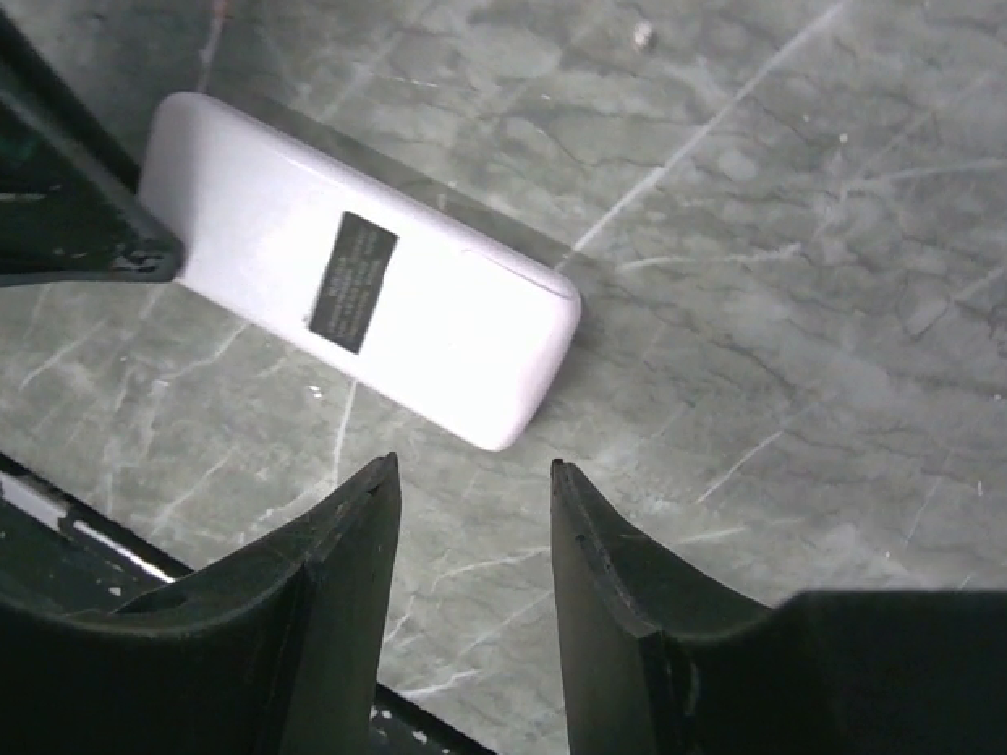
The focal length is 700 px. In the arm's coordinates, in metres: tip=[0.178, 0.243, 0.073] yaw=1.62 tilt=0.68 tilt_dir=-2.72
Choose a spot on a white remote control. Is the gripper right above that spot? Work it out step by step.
White remote control: at (394, 292)
Going straight down, the gripper lands at: (528, 413)
Offset right in the image ≈ -0.037 m
Offset up in the image ≈ 0.032 m
Image right, in the arm's axes = (cos(yaw), sin(yaw)) = (cos(1.62), sin(1.62)) = (-0.049, 0.999)
Image up, in the arm's axes = (-sin(yaw), cos(yaw)) = (-0.999, -0.049)
Move = offset right × image right + offset up × image up = -0.037 × (-0.049, 0.999) + 0.032 × (-0.999, -0.049) = (-0.030, -0.039) m
Goal = tip + move = (0.178, 0.243) + (-0.030, -0.039) = (0.148, 0.204) m
Length of the move = √((-0.030)² + (-0.039)²) = 0.049 m
Lined up (within 0.02 m)? 0.049 ≥ 0.02, so no
